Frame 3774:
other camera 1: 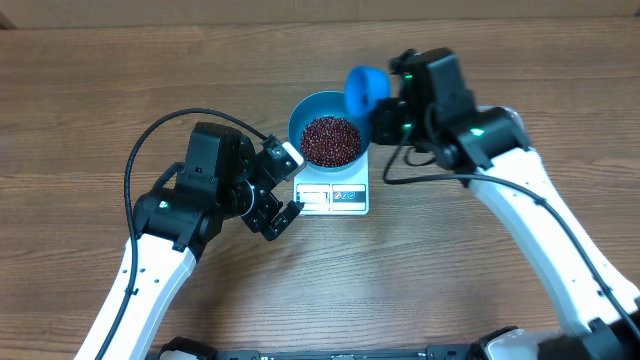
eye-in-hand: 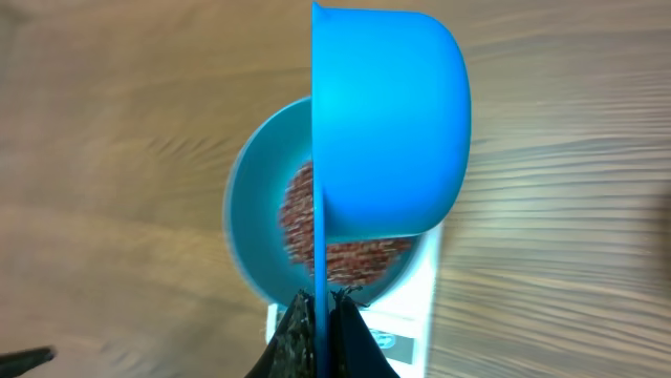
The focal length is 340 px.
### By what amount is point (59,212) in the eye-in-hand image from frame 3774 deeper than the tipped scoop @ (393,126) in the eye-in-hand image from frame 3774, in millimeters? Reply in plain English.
The gap is 445 mm.

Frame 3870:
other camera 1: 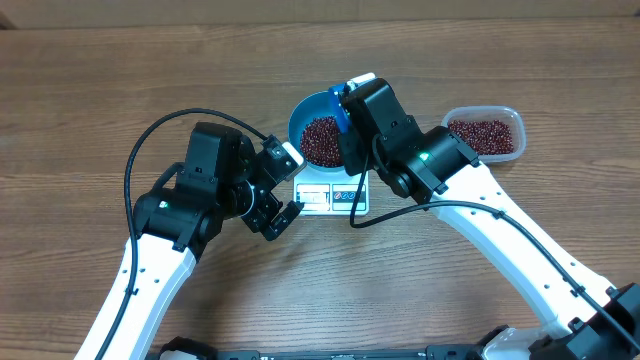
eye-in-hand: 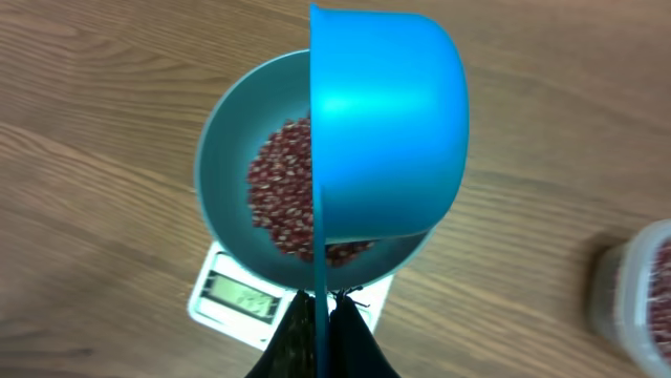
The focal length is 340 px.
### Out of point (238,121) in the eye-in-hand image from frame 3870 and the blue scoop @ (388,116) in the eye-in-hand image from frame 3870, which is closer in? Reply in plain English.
The closer one is the blue scoop @ (388,116) in the eye-in-hand image from frame 3870.

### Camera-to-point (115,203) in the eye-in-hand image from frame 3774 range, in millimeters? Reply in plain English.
490 mm, roughly.

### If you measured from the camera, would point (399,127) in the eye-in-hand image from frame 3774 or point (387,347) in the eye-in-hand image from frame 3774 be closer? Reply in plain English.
Point (399,127) in the eye-in-hand image from frame 3774 is closer to the camera.

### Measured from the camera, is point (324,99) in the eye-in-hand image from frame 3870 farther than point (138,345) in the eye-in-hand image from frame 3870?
nope

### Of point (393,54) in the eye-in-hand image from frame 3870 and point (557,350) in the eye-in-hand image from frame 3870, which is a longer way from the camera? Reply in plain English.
It's point (557,350) in the eye-in-hand image from frame 3870.

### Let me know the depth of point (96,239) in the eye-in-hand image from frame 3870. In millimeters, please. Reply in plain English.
319 mm or so.

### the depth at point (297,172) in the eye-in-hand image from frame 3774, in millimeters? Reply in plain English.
Depth: 327 mm.

